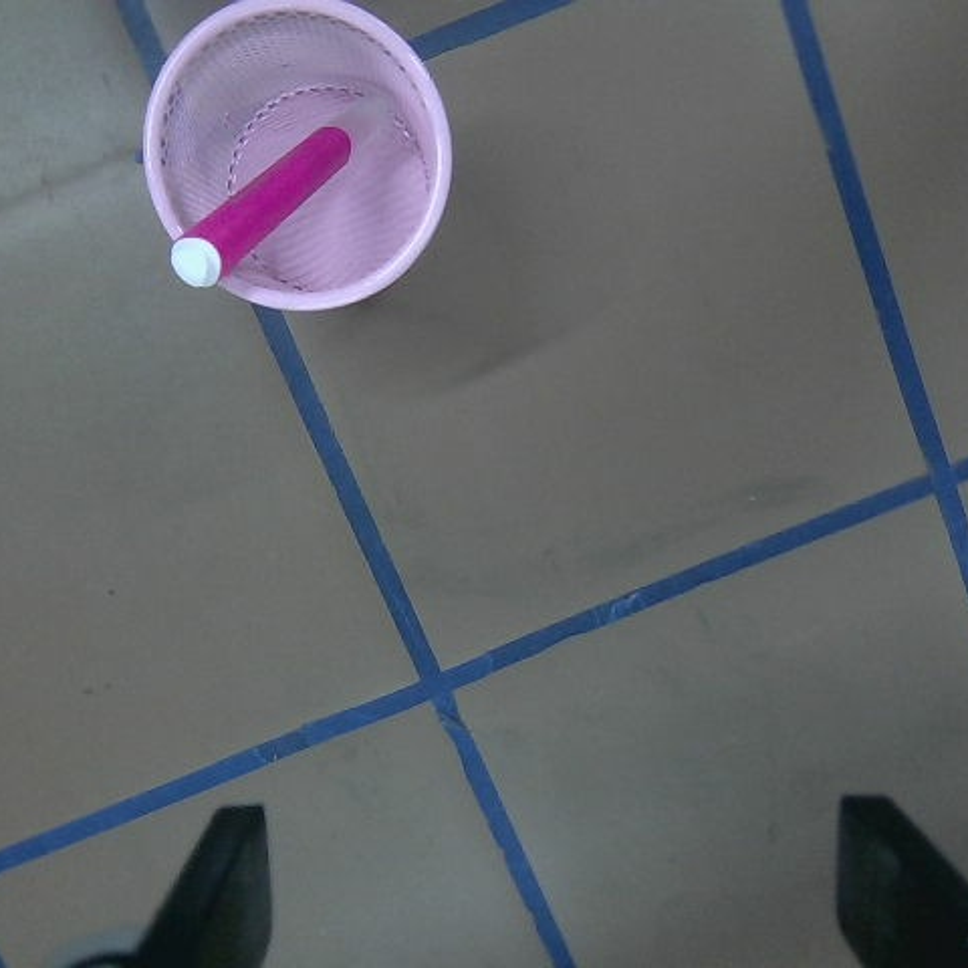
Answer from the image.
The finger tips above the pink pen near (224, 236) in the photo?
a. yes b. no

b

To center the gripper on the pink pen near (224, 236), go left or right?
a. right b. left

b

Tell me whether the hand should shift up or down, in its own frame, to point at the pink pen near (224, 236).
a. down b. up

b

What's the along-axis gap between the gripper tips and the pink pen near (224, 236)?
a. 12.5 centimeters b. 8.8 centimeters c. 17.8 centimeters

a

